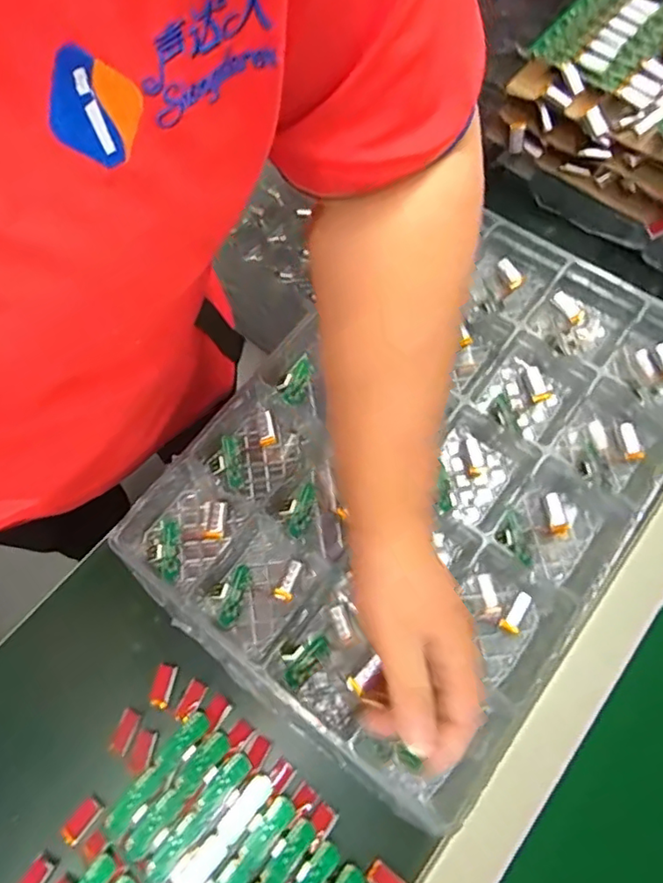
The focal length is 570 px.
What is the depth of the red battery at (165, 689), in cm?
44.8
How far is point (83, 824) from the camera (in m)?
0.411
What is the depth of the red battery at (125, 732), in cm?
43.0
